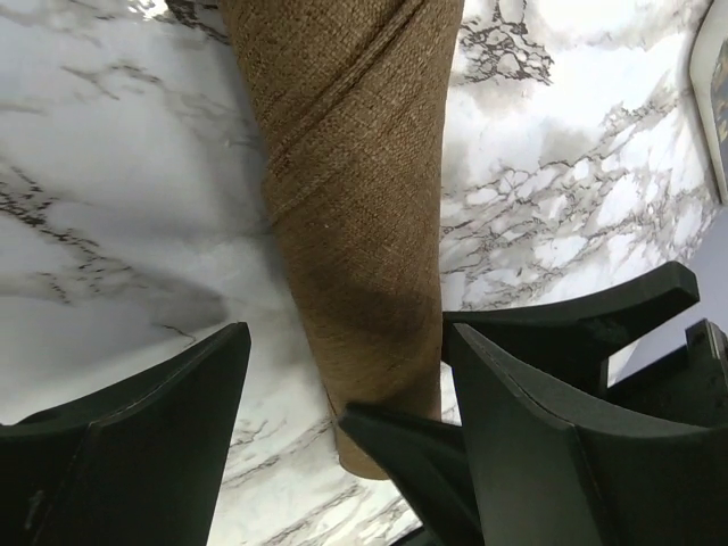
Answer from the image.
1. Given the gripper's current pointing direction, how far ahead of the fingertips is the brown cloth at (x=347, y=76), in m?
About 0.021 m.
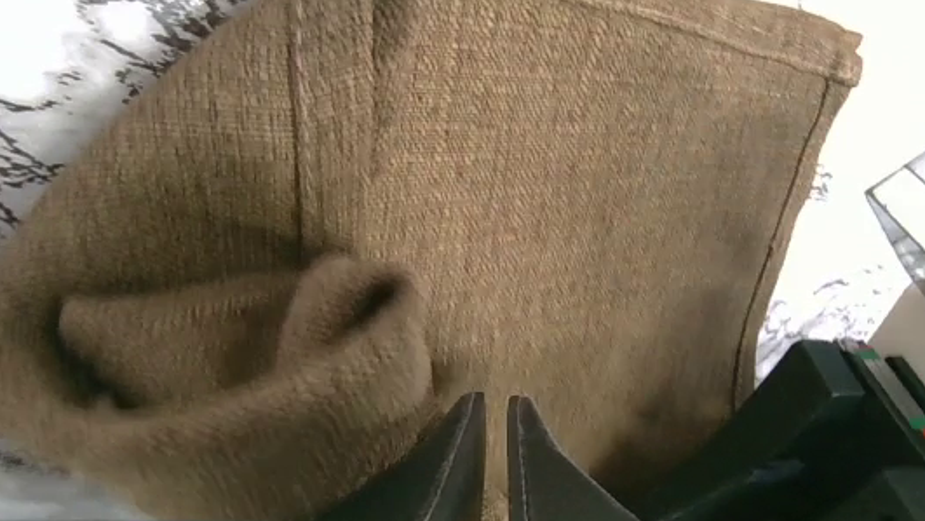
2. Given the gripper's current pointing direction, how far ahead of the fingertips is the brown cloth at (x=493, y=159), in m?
About 0.032 m.
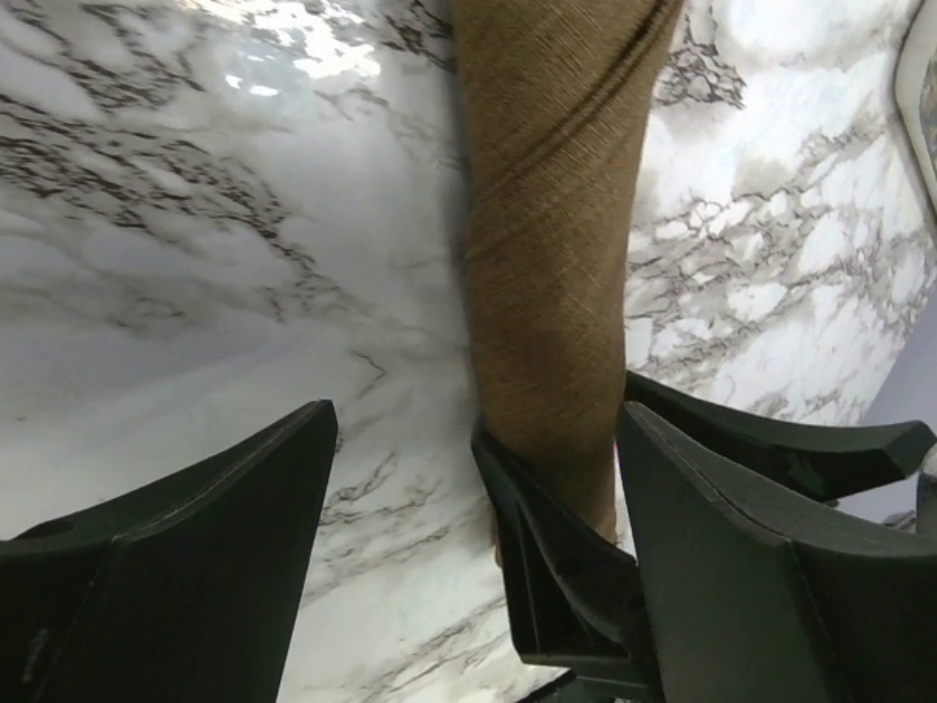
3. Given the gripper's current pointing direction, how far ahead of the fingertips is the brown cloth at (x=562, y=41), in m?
About 0.069 m.
